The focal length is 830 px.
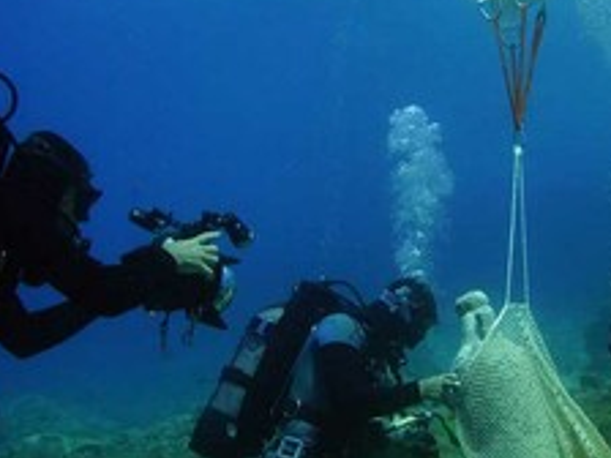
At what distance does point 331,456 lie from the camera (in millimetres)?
5322

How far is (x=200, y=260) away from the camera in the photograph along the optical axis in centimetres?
417

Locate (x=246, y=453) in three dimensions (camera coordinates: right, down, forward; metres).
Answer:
(-0.36, 1.48, 5.58)

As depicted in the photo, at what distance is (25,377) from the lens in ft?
141

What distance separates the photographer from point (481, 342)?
4504 mm

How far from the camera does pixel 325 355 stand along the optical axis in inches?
204

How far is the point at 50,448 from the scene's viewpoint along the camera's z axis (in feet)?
46.8

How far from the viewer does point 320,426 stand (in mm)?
5271

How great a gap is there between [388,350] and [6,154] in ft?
9.36

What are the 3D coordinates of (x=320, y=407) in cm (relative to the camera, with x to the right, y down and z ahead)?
(11, 112, 528)

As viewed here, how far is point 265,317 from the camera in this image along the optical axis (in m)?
5.80

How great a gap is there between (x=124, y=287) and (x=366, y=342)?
1.97 m

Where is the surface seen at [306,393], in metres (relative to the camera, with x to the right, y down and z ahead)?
(0.03, 1.05, 5.33)

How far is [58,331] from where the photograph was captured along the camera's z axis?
14.0ft
